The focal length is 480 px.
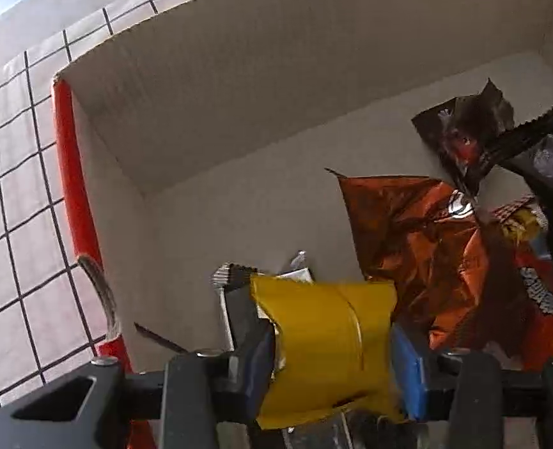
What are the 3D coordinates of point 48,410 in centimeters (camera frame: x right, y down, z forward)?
(-4.4, 3.5, 7.8)

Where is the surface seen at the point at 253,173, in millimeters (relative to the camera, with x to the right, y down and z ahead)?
(-13, -28, 260)

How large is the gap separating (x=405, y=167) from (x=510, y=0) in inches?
4.57

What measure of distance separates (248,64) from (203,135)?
0.151 ft

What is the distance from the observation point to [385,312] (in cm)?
14.7

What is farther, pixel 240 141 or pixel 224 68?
pixel 240 141

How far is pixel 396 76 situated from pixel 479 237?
0.12 m

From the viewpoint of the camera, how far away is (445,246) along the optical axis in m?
0.17

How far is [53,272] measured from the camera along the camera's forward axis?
259 millimetres

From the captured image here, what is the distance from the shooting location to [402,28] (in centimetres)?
22.2

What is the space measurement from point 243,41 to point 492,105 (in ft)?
0.41

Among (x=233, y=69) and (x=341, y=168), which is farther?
(x=341, y=168)

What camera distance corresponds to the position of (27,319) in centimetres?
24.9

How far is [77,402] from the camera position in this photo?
8.4 centimetres

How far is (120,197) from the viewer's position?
20.5 cm

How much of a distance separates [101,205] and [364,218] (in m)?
0.10

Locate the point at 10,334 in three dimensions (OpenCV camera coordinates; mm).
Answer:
(-159, 65, 247)

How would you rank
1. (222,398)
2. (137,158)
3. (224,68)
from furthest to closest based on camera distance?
(137,158), (224,68), (222,398)

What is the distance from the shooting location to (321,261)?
236mm

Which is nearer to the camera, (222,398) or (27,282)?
(222,398)

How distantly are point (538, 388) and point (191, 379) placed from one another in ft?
0.23

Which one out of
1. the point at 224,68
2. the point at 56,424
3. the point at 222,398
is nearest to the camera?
the point at 56,424

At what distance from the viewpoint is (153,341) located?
0.537ft
